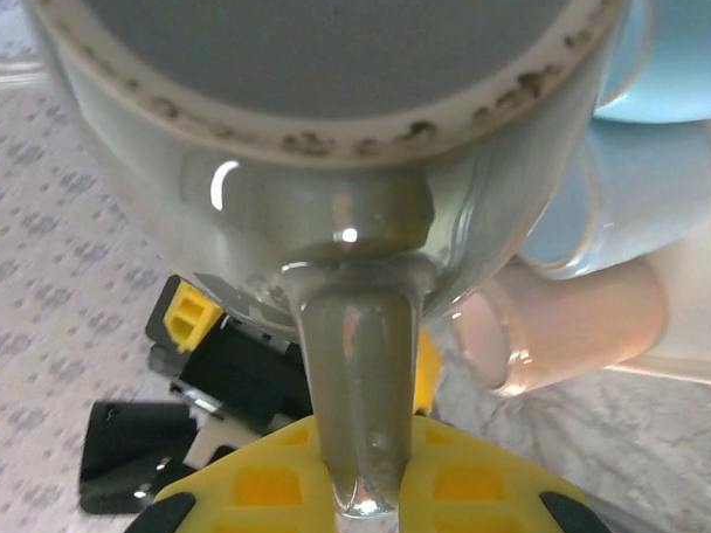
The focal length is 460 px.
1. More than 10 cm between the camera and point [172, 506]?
nope
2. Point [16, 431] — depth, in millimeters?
The distance from the camera to point [16, 431] is 677 mm.
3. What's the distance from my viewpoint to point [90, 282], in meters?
Point [90, 282] appears at a camera distance of 0.723 m.
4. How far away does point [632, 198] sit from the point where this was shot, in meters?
The distance between the lens and point [632, 198] is 0.223 m.
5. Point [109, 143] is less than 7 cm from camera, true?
yep
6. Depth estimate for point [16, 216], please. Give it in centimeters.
Measured from the camera, point [16, 216] is 71.1 cm away.
